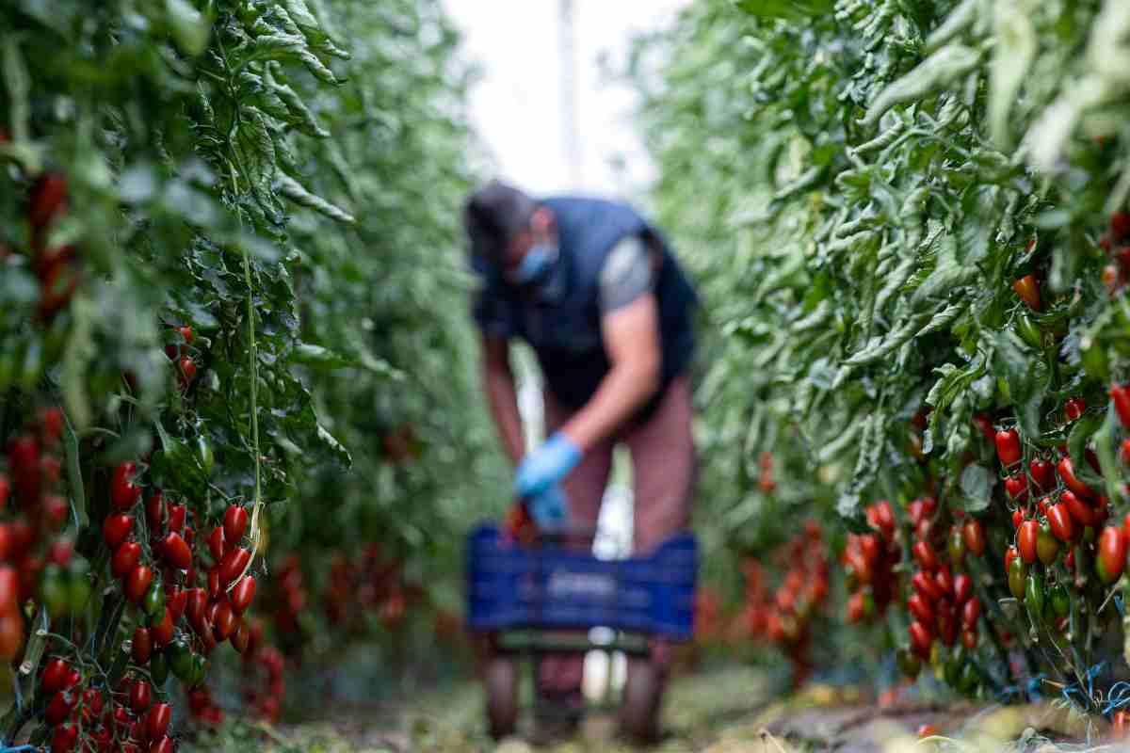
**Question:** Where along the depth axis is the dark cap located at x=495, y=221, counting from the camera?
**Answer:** 4.26 metres.

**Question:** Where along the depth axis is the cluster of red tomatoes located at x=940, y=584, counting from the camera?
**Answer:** 2.98 metres.

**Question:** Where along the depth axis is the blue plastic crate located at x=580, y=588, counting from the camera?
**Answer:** 4.02 metres.

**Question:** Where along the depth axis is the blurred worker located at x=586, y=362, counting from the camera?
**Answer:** 4.54 metres.

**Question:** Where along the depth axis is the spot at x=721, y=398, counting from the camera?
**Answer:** 4.19 metres.

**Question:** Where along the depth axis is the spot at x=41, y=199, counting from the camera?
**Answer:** 2.33 metres.

